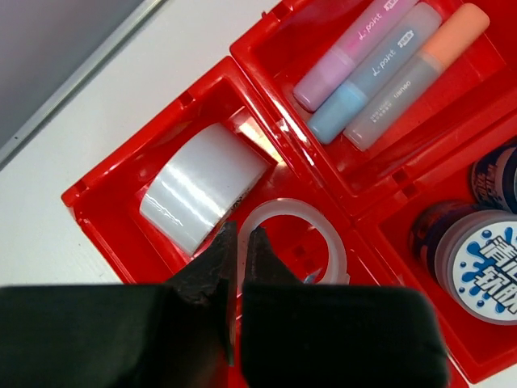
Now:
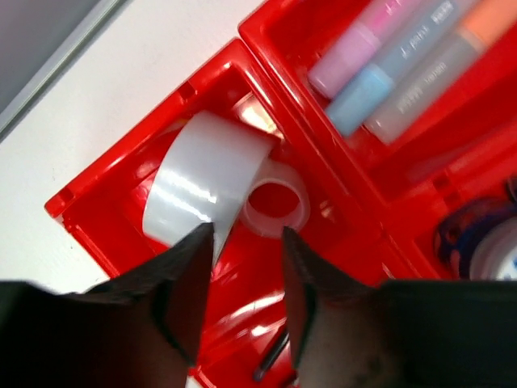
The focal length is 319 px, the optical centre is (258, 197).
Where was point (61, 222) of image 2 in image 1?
[74, 215]
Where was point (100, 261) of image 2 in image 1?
[106, 252]
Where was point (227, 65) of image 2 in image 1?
[220, 78]
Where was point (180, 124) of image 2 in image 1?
[181, 128]
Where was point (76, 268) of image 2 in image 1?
[82, 264]
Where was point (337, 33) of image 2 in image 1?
[319, 56]
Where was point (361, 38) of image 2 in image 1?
[338, 59]
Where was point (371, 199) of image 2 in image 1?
[341, 191]
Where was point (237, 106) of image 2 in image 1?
[232, 117]
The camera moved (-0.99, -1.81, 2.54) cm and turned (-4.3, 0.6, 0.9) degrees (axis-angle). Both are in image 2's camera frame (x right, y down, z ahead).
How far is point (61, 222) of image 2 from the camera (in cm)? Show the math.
In image 1: (74, 215)
Lens distortion: small
Corrected for the turn = (74, 215) rotated by (4.3, -0.6, -0.9) degrees = (70, 194)
Parallax in y = 194 - 222 = -28 px
Pixels from centre = 194 - 197 = -3 px
Depth = (focal length * move down - pixels from centre * move ahead) / parallax = (319 * (-1.81) - (-3) * 2.54) / (-28) = (-577.39 - (-7.62)) / (-28) = -569.77 / (-28) = 20.3 cm
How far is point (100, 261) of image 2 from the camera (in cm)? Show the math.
In image 1: (106, 252)
Lens distortion: small
Corrected for the turn = (106, 252) rotated by (4.3, -0.6, -0.9) degrees = (104, 230)
Parallax in y = 230 - 261 = -31 px
Pixels from centre = 230 - 197 = 33 px
Depth = (focal length * move down - pixels from centre * move ahead) / parallax = (319 * (-1.81) - 33 * 2.54) / (-31) = (-577.39 - 83.82) / (-31) = -661.21 / (-31) = 21.3 cm
